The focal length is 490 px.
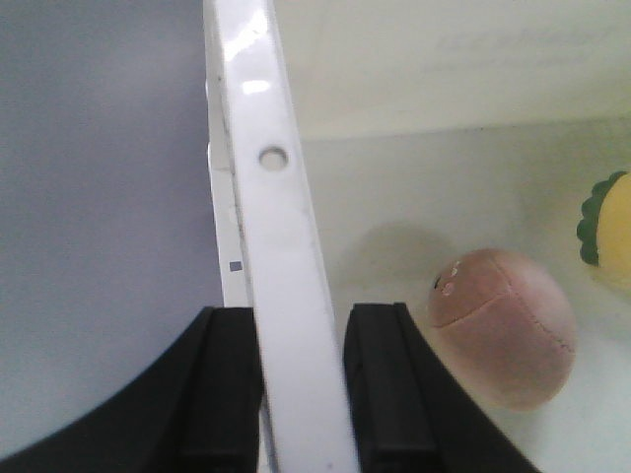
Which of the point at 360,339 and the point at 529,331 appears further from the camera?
the point at 529,331

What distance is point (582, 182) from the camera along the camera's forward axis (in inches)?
15.14

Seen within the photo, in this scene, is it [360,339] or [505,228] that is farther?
[505,228]

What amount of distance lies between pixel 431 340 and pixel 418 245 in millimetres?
87

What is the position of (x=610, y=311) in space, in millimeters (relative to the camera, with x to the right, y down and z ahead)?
(216, 68, 344)

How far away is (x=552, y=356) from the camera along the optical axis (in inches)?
9.60

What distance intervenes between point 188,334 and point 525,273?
0.209 meters

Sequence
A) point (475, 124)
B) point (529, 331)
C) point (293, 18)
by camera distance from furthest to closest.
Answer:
point (475, 124), point (529, 331), point (293, 18)

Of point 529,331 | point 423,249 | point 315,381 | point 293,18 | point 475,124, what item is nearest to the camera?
point 315,381

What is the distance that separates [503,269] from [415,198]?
11.8 centimetres

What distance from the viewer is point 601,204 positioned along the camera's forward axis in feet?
1.032

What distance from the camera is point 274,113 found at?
9.7 centimetres

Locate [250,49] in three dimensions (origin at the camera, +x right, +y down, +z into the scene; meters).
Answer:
(-0.010, -0.035, 0.103)

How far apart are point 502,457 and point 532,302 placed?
0.652 feet

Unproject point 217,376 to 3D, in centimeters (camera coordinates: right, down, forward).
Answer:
(-1.5, 2.9, 8.7)

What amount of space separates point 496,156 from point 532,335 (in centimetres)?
18.6

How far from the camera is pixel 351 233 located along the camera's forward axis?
1.117 feet

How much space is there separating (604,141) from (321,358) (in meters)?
0.404

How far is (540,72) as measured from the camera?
12.62 inches

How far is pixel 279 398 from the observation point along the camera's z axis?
3.22 inches

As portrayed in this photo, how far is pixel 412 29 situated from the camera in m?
0.257

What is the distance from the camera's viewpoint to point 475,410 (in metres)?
0.078

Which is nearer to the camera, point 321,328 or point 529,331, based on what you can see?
point 321,328
